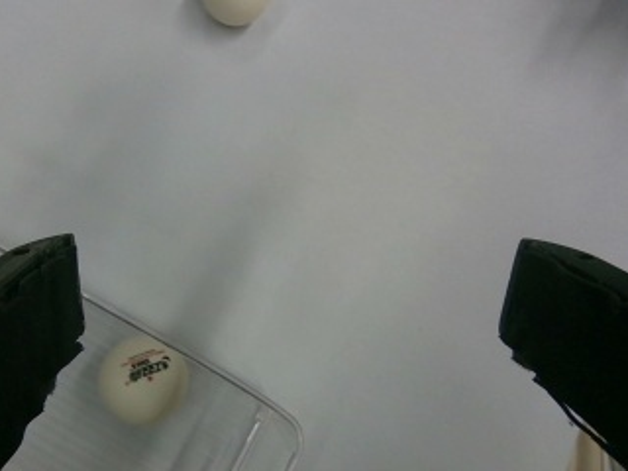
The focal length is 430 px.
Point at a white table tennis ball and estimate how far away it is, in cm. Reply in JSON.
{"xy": [142, 377], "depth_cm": 17.7}
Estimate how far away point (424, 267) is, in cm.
24.7
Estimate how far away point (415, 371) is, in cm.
23.6
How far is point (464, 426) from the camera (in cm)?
23.4
